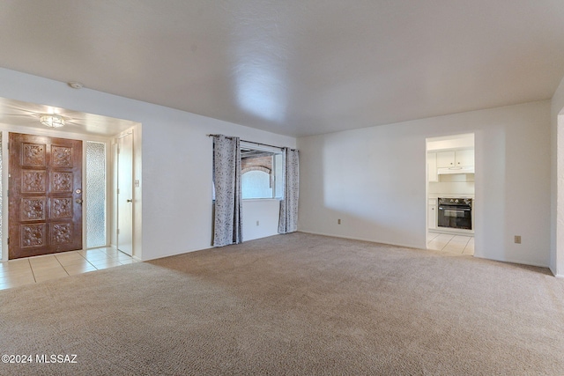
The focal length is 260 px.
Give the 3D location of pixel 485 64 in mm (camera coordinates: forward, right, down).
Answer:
(2680, 2092, -1271)

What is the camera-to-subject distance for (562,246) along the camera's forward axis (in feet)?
10.8

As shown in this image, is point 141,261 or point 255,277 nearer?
point 255,277

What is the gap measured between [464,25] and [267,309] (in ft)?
9.40

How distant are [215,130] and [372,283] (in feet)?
12.2

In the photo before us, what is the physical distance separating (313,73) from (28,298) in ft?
12.2

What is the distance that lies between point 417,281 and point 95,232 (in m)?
5.46

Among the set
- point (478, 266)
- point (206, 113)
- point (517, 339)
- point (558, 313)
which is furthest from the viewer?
point (206, 113)

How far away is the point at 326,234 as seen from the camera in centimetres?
619

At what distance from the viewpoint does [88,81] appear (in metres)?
3.14

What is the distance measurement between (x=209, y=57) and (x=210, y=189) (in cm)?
274

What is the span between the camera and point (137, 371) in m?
1.58

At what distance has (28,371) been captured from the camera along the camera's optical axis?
1.58 m

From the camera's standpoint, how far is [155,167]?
4.11 metres

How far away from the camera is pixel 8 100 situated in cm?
291

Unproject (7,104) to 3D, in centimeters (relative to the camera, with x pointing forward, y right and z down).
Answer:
(304, -321, -98)

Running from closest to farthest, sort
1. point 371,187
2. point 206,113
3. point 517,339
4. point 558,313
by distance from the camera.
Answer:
point 517,339, point 558,313, point 206,113, point 371,187

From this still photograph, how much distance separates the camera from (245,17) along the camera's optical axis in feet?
6.34

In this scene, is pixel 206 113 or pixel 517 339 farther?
pixel 206 113

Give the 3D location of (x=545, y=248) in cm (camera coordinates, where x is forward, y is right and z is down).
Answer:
(377, 382, 88)

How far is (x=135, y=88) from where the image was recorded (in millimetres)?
3375

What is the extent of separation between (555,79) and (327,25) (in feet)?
10.0

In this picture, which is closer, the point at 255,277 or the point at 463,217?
the point at 255,277
